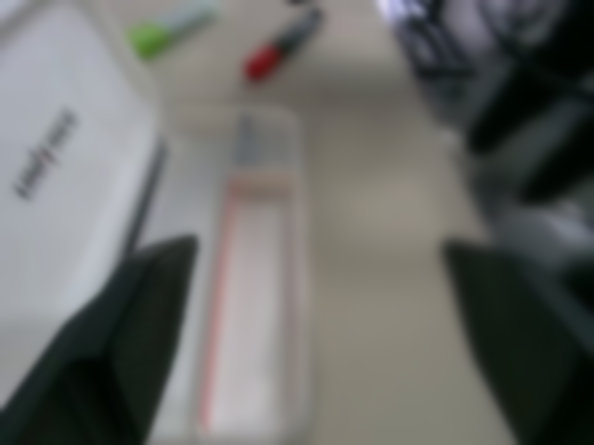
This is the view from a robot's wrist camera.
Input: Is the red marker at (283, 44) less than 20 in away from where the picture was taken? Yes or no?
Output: yes
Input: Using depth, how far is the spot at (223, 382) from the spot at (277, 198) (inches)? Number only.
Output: 4.1
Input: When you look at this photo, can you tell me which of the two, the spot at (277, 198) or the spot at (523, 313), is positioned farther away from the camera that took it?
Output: spot at (277, 198)
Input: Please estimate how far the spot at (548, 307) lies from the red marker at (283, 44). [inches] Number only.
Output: 11.4
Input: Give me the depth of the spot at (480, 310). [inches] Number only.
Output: 3.2
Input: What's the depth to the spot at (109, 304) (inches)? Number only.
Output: 2.5
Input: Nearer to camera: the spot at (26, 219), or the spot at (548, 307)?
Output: spot at (548, 307)
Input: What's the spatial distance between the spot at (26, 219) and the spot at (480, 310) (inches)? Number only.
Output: 5.8
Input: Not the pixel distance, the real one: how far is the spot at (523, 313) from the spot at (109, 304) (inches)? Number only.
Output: 3.0
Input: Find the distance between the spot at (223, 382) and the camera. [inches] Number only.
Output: 5.8
